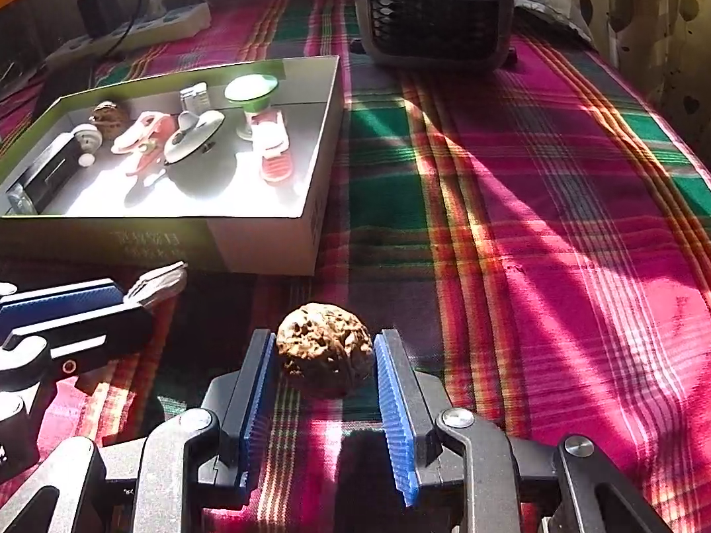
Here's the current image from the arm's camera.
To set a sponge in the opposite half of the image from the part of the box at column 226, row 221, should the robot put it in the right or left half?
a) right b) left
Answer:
a) right
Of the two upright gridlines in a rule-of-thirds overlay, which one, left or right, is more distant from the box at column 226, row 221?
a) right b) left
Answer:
a) right
